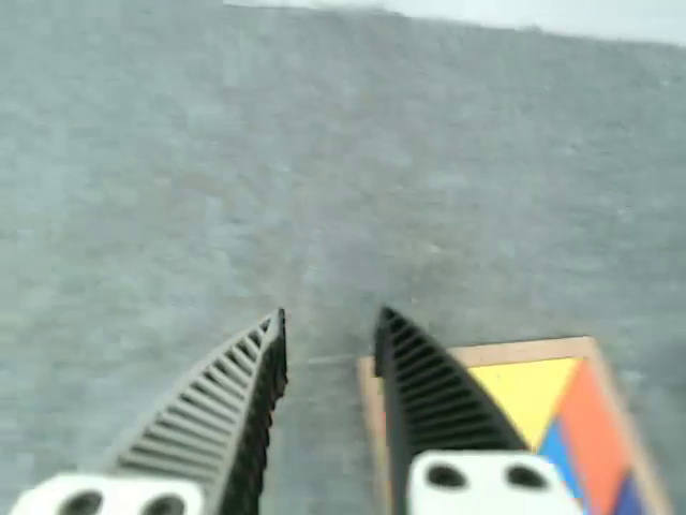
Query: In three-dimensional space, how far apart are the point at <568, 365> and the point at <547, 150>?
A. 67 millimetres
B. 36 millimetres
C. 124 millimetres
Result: C.
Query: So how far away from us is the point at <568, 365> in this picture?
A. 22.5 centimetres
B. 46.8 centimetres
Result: A.
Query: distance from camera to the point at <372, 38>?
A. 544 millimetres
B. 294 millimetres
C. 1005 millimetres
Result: B.
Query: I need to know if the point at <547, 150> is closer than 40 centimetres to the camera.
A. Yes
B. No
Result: A.
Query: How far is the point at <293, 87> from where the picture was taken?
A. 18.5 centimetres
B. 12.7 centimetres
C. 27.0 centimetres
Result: C.
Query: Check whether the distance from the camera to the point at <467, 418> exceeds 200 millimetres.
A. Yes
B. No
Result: B.
